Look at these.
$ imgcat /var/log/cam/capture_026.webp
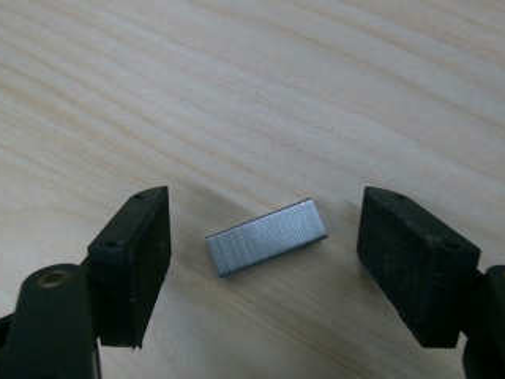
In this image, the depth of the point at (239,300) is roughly one hundred seven millimetres.
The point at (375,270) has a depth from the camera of eighty-nine millimetres.
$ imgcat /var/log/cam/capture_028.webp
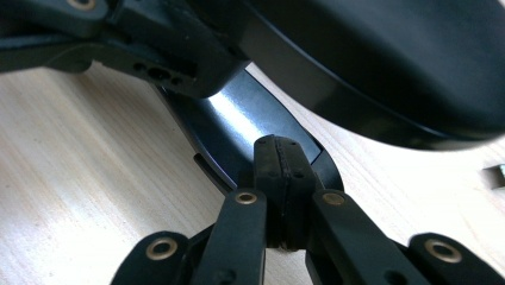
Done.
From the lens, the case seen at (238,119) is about one hundred twenty-one millimetres away.
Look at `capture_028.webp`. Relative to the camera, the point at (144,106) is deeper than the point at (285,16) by ninety-two millimetres.
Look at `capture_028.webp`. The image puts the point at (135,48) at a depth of sixty-five millimetres.
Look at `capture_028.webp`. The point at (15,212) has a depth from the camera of one hundred four millimetres.
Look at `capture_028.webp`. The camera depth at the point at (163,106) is one hundred thirty-three millimetres.
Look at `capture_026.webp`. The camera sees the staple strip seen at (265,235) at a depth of one hundred millimetres.
